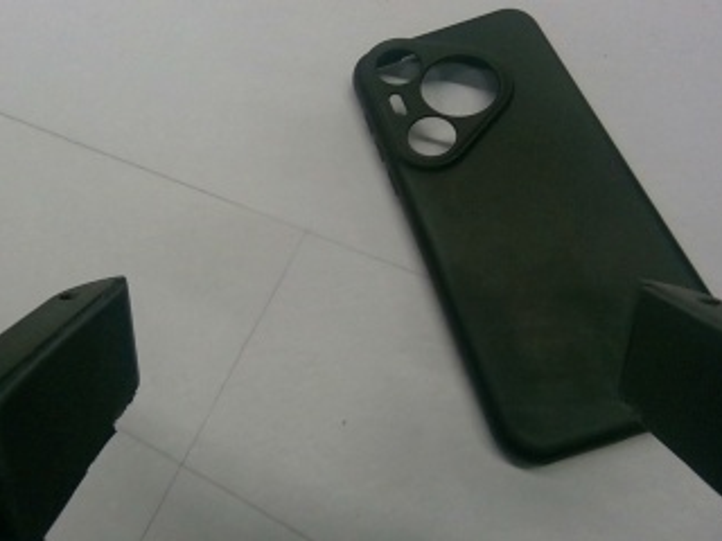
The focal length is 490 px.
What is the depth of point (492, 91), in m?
0.194
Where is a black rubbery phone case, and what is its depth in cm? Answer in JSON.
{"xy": [542, 237], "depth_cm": 16.4}
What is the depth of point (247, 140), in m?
0.205
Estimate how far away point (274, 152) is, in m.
0.201
